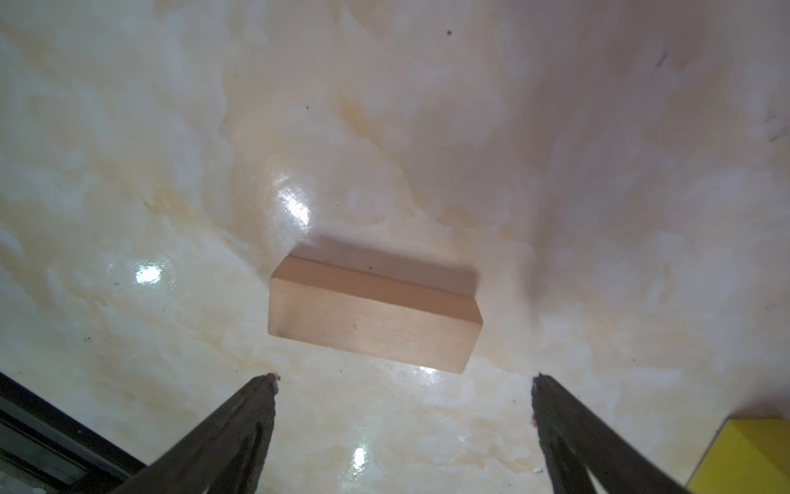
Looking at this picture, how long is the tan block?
close to 73 mm

